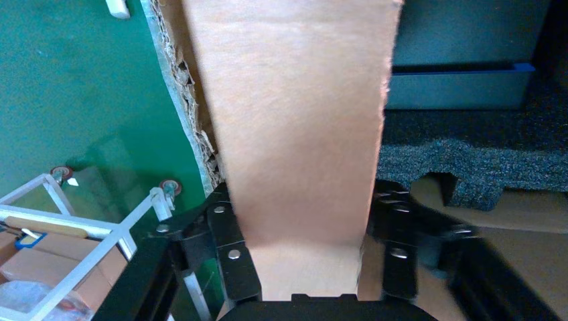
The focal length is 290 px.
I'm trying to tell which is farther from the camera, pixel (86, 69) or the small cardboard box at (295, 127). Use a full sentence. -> As for pixel (86, 69) and the small cardboard box at (295, 127), the farther away is pixel (86, 69).
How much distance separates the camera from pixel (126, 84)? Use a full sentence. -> Seen from the camera, pixel (126, 84) lies at a depth of 107.0 centimetres.
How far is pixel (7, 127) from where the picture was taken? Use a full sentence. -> The picture puts pixel (7, 127) at a depth of 144.1 centimetres.
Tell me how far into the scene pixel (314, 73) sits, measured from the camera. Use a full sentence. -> In camera coordinates, pixel (314, 73) has a depth of 9.1 centimetres.
